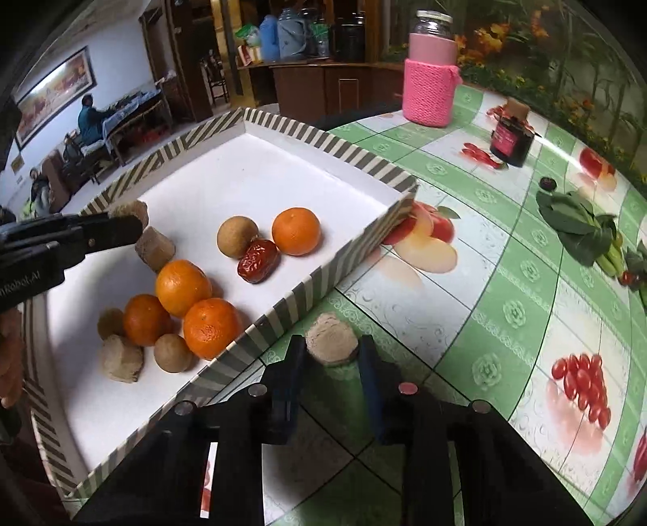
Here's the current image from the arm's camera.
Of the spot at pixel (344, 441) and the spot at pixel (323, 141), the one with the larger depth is the spot at pixel (323, 141).
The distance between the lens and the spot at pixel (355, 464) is 9.3 centimetres.
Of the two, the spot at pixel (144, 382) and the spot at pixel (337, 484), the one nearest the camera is the spot at pixel (337, 484).
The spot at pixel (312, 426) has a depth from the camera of 10.5 centimetres.
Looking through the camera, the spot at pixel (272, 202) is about 18.6 centimetres away.
